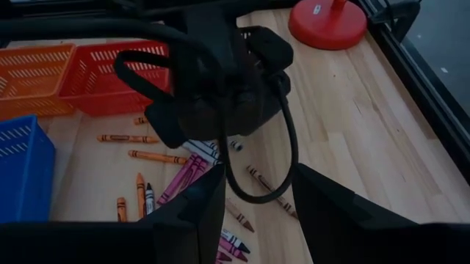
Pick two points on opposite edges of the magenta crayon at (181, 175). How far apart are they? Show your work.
Real size ≈ 7.6 cm
Edges: (160, 205), (196, 155)
Size in the image = √((196 − 160)² + (205 − 155)²) = 62 px
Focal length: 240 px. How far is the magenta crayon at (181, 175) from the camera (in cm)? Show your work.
Distance = focal length × real size ÷ size in the image = 240 × 7.6 ÷ 62 = 29.4 cm
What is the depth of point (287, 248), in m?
0.266
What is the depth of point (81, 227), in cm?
3.5
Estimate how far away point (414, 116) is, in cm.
36.1
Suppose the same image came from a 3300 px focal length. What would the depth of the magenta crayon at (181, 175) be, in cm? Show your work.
Distance = focal length × real size ÷ size in the image = 3300 × 7.6 ÷ 62 = 404.5 cm
